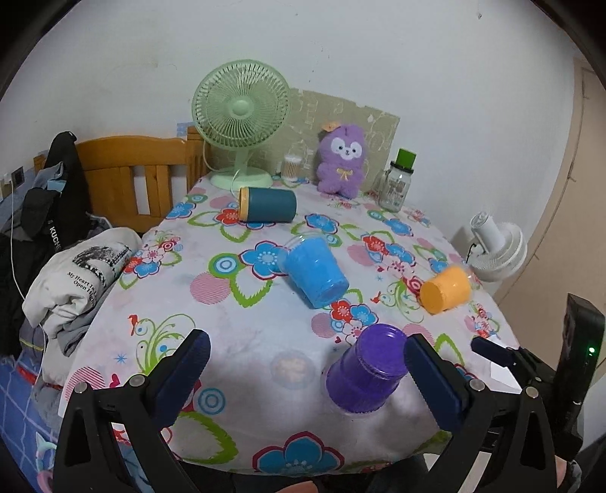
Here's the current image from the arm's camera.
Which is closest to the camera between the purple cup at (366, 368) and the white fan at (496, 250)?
The purple cup
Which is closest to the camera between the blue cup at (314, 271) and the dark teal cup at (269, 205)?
The blue cup
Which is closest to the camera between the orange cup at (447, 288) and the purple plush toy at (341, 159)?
The orange cup
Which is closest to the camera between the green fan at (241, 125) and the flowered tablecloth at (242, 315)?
The flowered tablecloth
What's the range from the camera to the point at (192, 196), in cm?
Around 48.5 centimeters
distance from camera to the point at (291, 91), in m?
Around 0.535 meters
